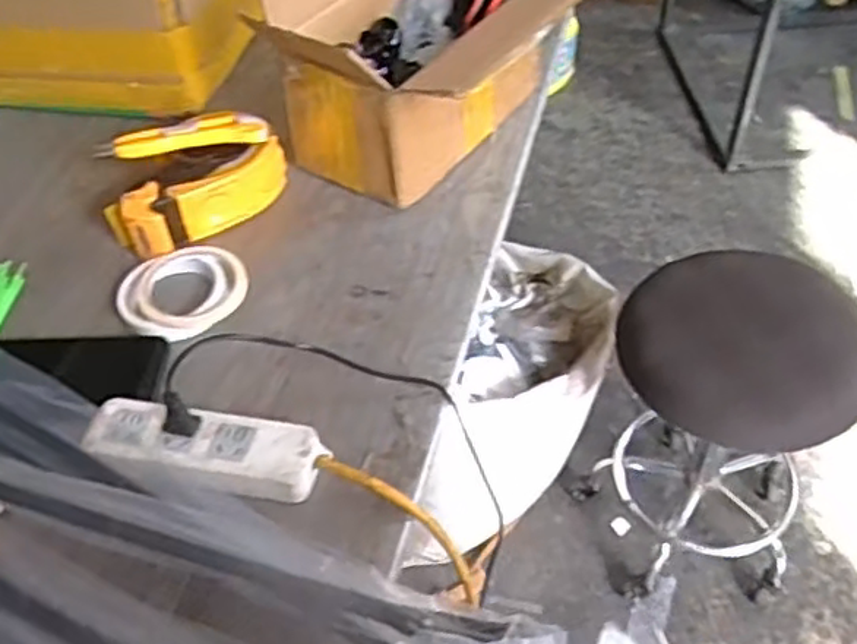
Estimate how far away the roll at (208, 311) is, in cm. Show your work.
Opposite edges: (119, 316), (248, 273)
Actual span ≈ 12.0 cm
Apparent span = √((248 - 119)² + (316 - 273)²) = 136 px
Focal length ≈ 830 px
Distance from the camera = focal length × actual span / apparent span = 830 × 12.0 / 136 = 73.2 cm
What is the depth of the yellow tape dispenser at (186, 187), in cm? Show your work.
Opposite edges: (103, 215), (287, 162)
Actual span ≈ 18.5 cm
Apparent span = √((287 - 103)² + (215 - 162)²) = 191 px
Distance from the camera = focal length × actual span / apparent span = 830 × 18.5 / 191 = 80.4 cm
